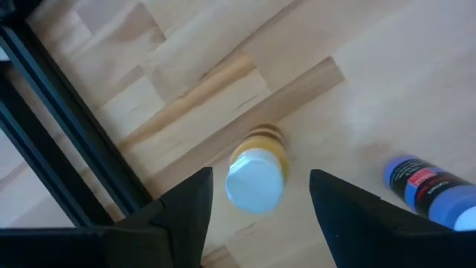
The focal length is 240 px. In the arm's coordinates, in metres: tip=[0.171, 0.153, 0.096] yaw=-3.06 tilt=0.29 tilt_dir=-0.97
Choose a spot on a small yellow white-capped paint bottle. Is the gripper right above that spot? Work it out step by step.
Small yellow white-capped paint bottle: at (255, 175)
Where the gripper would land: (262, 178)
Offset right in the picture ~ -0.004 m
Offset up in the picture ~ 0.001 m
Picture right, in the arm's axes = (cos(yaw), sin(yaw)) = (cos(-3.06), sin(-3.06)) = (-0.997, -0.082)
Picture up, in the arm's axes = (-sin(yaw), cos(yaw)) = (0.082, -0.997)
Move = offset right * picture right + offset up * picture up = -0.004 * (-0.997, -0.082) + 0.001 * (0.082, -0.997) = (0.004, -0.001) m
Target = tip + move = (0.171, 0.153) + (0.004, -0.001) = (0.175, 0.152) m
Length of the move = sqrt(0.004**2 + (-0.001)**2) = 0.004 m
Lined up (within 0.02 m)? 0.004 < 0.02, so yes
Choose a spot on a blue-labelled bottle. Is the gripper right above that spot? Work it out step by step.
Blue-labelled bottle: at (431, 195)
Where the gripper would land: (262, 178)
Offset right in the picture ~ 0.096 m
Offset up in the picture ~ -0.019 m
Picture right, in the arm's axes = (cos(yaw), sin(yaw)) = (cos(-3.06), sin(-3.06)) = (-0.997, -0.082)
Picture up, in the arm's axes = (-sin(yaw), cos(yaw)) = (0.082, -0.997)
Move = offset right * picture right + offset up * picture up = 0.096 * (-0.997, -0.082) + (-0.019) * (0.082, -0.997) = (-0.097, 0.011) m
Target = tip + move = (0.171, 0.153) + (-0.097, 0.011) = (0.074, 0.164) m
Length of the move = sqrt((-0.097)**2 + 0.011**2) = 0.098 m
Lined up (within 0.02 m)? 0.098 >= 0.02, so no
